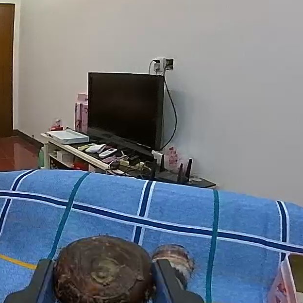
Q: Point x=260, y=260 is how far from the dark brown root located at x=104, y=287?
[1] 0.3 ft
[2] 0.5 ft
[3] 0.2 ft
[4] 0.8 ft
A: 4
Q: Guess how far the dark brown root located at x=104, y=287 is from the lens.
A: 0.3 ft
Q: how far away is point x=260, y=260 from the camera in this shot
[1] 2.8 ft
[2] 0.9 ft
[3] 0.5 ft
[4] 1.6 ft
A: 2
